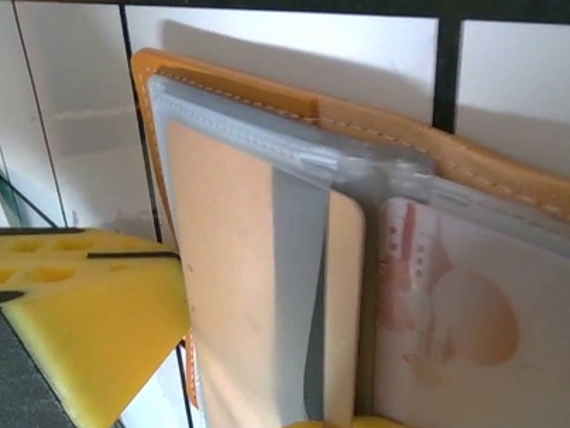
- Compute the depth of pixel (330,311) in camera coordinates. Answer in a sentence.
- That's 3.2 in.
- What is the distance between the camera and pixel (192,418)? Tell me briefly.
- Roughly 7.4 in from the viewpoint.
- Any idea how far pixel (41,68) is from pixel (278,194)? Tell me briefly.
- About 6.3 in.
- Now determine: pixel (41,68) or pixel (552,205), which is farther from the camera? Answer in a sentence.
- The more distant is pixel (41,68).
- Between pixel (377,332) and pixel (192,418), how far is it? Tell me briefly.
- roughly 5.1 in
